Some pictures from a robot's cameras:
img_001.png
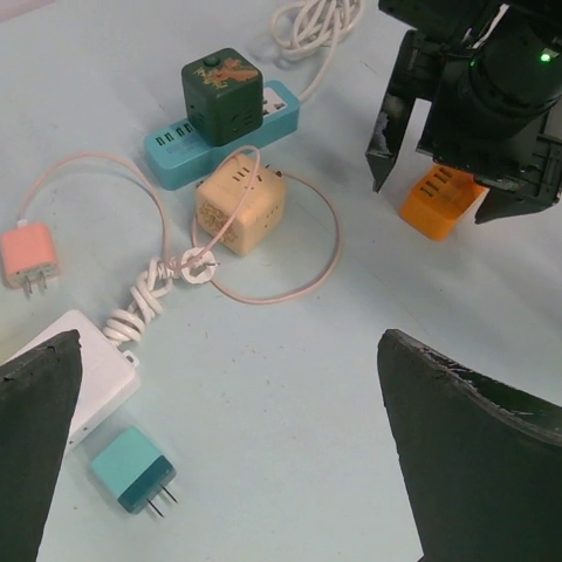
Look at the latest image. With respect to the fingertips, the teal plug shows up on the left side of the frame.
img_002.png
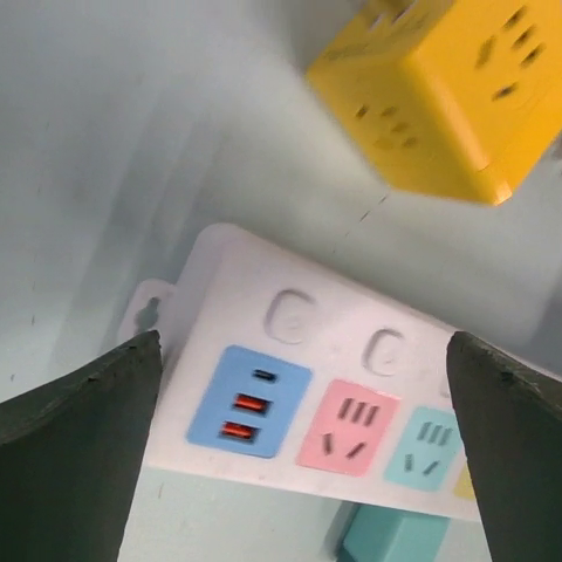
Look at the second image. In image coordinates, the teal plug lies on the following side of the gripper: right.
